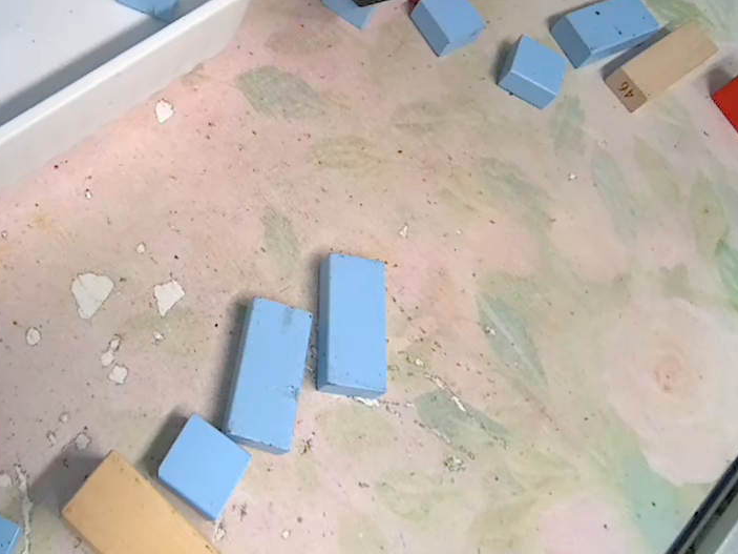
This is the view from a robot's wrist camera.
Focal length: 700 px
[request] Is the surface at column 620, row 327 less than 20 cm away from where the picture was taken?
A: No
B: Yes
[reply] A
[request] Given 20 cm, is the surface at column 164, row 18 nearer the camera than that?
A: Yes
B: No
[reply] B
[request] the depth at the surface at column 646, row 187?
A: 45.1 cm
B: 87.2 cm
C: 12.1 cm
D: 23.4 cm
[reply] A
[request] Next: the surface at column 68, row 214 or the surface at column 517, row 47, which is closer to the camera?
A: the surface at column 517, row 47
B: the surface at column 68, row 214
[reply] B
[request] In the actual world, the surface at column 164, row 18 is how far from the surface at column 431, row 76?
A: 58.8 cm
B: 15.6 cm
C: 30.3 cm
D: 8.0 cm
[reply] B
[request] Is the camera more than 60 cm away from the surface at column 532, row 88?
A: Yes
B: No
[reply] B
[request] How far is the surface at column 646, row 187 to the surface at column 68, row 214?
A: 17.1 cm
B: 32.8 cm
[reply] B
